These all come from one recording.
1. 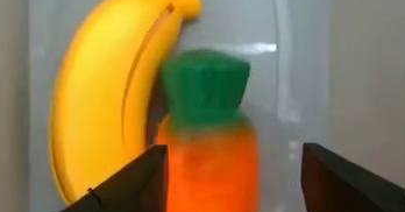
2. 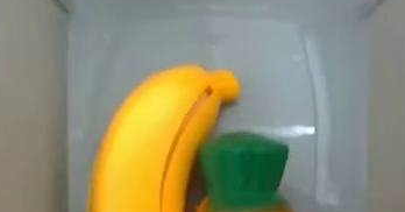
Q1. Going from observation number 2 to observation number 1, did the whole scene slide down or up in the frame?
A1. up

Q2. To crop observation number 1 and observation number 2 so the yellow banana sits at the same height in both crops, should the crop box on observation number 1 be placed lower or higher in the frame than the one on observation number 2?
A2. higher

